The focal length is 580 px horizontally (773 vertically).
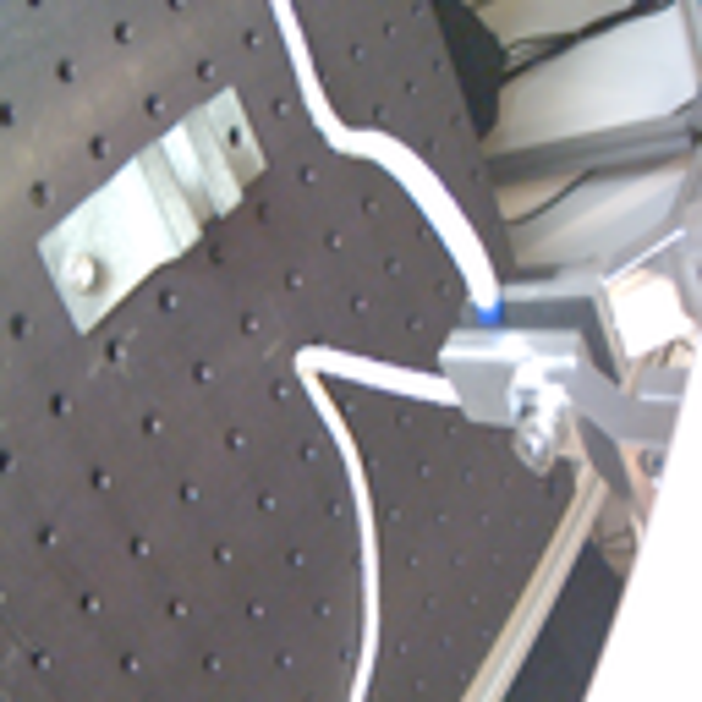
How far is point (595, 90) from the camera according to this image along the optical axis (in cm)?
91.3

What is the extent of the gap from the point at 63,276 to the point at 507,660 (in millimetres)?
309

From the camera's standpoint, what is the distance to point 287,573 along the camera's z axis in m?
0.24

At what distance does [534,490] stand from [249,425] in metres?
0.20

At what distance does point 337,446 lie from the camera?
0.26 m

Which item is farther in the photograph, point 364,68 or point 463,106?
point 463,106

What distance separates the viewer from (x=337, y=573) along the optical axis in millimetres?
261

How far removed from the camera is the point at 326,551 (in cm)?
25.7

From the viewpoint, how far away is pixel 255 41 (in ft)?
0.75

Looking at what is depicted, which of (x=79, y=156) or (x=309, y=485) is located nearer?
(x=79, y=156)

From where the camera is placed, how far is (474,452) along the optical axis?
1.032 feet

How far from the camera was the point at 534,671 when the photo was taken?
0.68 meters

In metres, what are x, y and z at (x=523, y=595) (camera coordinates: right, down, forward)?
(0.113, 0.115, 0.351)

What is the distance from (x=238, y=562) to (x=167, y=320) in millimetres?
79

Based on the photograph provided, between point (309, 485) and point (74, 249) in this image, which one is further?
point (309, 485)

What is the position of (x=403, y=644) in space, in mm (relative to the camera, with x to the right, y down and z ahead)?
(29, 113, 290)

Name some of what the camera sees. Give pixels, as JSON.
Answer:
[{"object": "cable", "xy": [386, 167]}]
